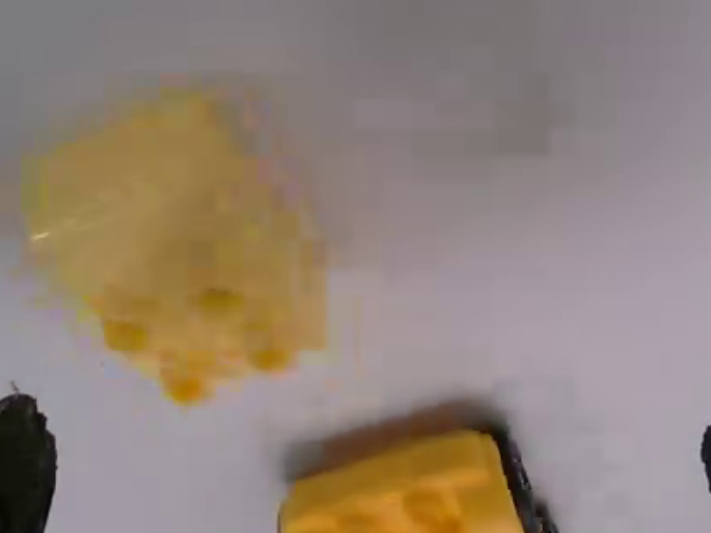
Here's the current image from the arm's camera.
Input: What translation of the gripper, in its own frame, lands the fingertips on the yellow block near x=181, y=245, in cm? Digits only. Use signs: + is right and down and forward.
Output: -2.9, -2.0, +1.9
